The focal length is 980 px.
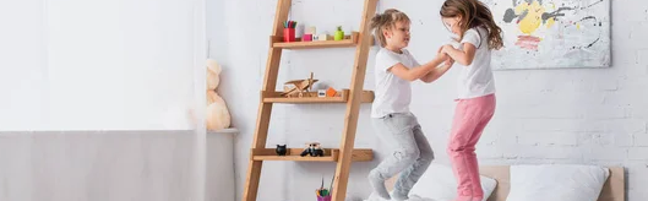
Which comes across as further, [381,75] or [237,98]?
[237,98]

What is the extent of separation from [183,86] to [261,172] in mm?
671

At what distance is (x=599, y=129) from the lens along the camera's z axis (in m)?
4.17

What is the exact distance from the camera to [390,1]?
465 centimetres

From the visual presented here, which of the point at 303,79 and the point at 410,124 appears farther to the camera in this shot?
the point at 303,79

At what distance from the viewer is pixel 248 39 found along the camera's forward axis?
502cm

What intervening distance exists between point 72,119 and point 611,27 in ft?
7.44

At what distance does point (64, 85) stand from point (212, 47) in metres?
1.31

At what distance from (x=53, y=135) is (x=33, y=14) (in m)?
0.48

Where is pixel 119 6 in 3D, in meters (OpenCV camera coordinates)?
(-0.88, -0.40, 4.24)

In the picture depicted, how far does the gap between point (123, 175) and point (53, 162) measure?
473 mm

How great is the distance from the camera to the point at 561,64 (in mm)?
4218

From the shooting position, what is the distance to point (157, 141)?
447cm

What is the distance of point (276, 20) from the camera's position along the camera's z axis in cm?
478

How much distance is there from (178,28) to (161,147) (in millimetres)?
567

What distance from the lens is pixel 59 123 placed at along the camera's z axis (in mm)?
3873

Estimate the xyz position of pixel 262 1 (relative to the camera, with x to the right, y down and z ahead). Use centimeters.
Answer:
(-31, -50, 499)

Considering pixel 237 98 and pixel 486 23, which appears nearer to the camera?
pixel 486 23

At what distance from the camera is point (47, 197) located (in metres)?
3.80

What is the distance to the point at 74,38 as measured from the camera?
13.1 ft

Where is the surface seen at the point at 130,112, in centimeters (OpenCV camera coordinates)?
(-85, 5, 432)
